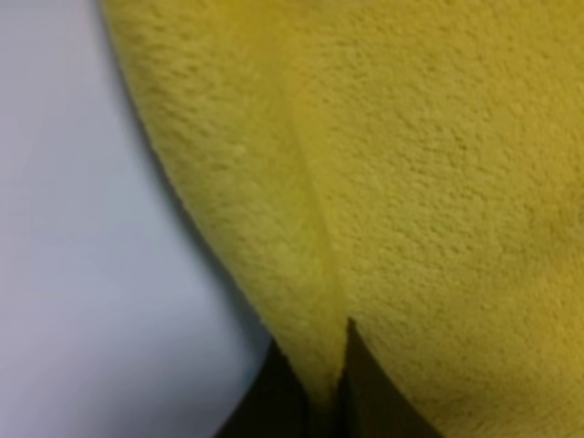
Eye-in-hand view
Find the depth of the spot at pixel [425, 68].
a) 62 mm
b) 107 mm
b
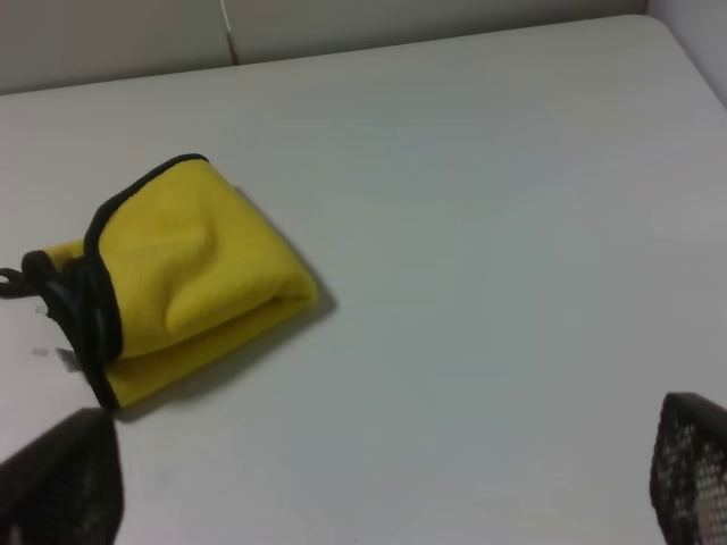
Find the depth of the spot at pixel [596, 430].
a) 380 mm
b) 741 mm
a
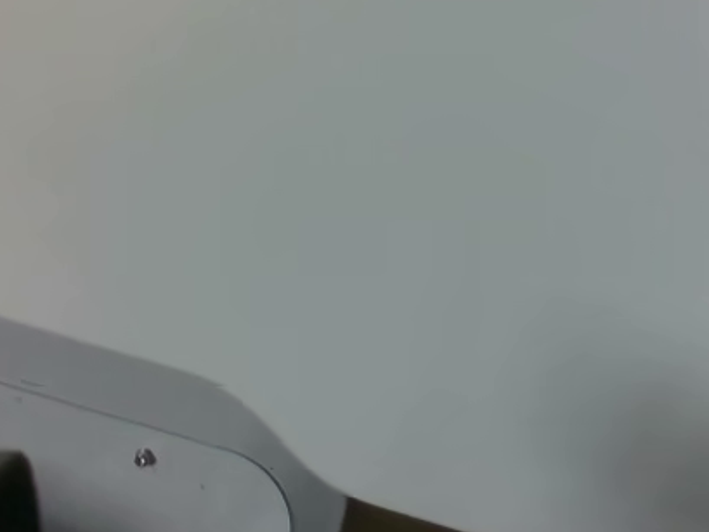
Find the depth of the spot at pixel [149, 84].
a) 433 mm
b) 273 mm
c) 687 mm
b
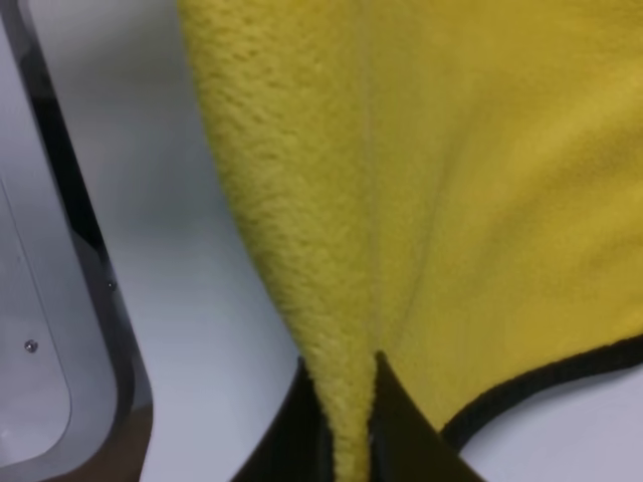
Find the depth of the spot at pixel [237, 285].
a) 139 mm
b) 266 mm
b
